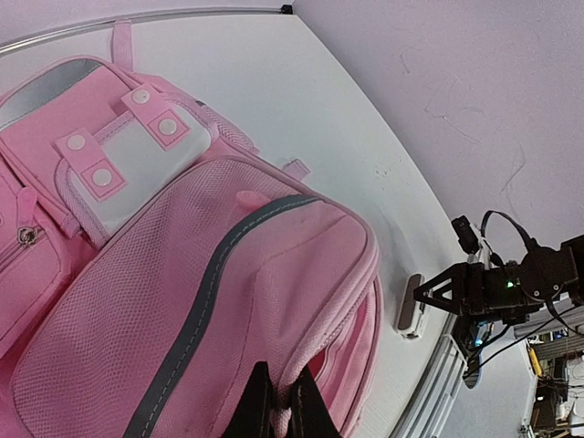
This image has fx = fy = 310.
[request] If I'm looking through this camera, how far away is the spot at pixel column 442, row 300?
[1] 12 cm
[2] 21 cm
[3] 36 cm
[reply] 3
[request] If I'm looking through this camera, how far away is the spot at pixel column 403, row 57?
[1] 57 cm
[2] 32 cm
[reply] 1
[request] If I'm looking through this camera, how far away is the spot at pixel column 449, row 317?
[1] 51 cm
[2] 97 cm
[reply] 1
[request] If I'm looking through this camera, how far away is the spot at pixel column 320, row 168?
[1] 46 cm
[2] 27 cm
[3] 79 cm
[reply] 1
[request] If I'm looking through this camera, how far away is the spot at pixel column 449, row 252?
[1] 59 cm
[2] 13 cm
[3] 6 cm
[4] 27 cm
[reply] 1
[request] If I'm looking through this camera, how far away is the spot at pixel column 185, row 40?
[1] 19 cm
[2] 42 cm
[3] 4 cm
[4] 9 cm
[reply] 2
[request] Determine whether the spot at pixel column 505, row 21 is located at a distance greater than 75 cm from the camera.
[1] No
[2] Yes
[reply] 1
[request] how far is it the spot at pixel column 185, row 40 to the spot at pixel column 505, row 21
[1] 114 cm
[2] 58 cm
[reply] 2
